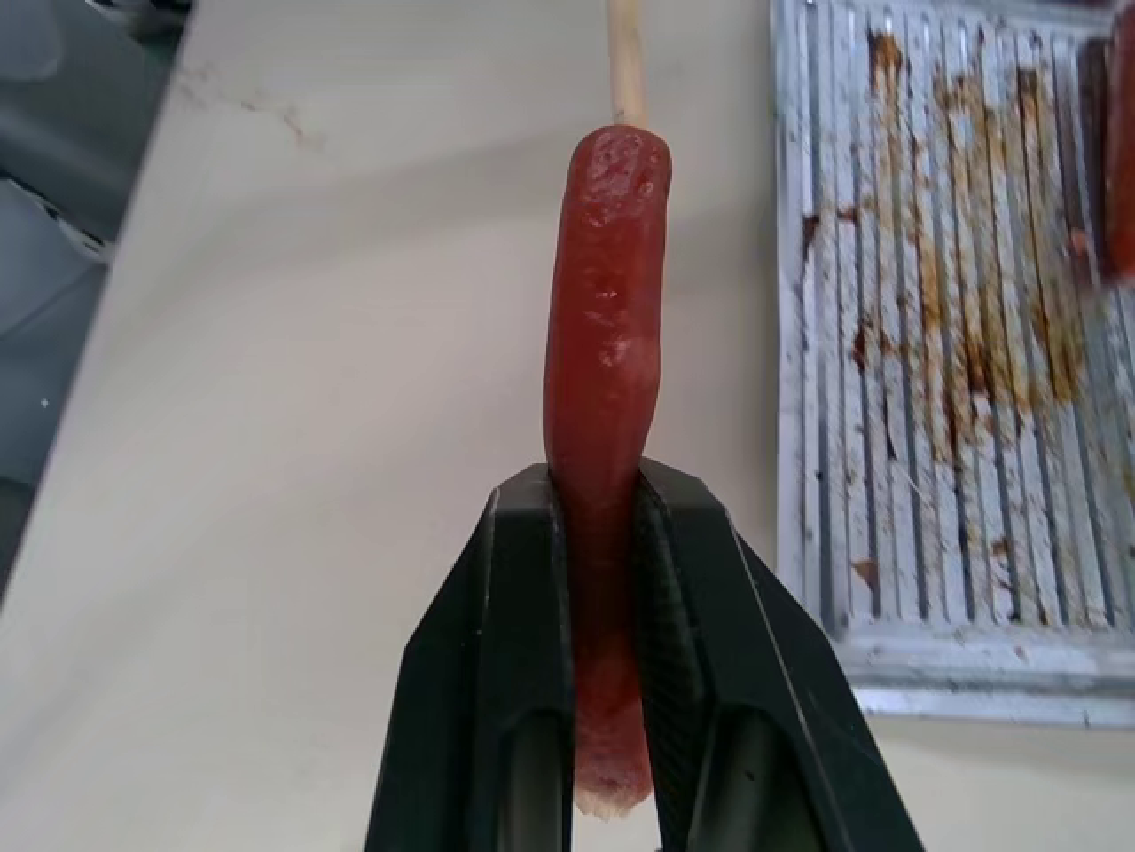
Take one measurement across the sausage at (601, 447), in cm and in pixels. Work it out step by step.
Real size ≈ 9.3 cm
Endpoints: (591, 812), (611, 127)
Size in the image = √((611 − 591)² + (812 − 127)²) = 685 px
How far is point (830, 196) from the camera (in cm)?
20.4
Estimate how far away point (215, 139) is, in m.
0.193
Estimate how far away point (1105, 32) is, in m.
0.225
